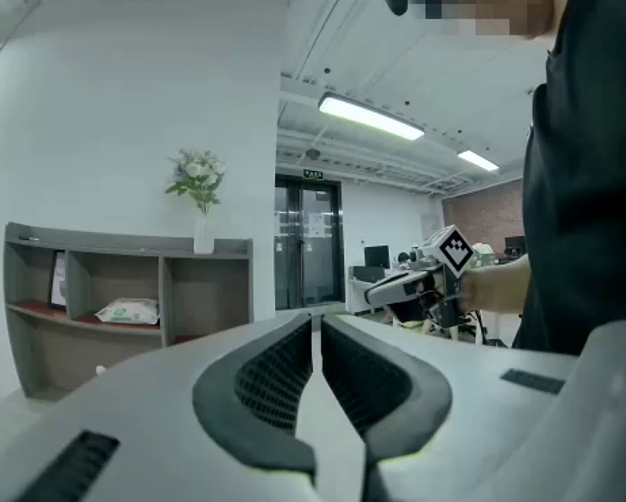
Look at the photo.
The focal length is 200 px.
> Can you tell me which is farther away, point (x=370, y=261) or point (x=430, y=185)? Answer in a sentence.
Point (x=430, y=185) is further away.
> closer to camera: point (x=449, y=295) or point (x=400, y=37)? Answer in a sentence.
That would be point (x=449, y=295).
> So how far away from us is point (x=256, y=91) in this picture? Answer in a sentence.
The depth is 0.71 m.
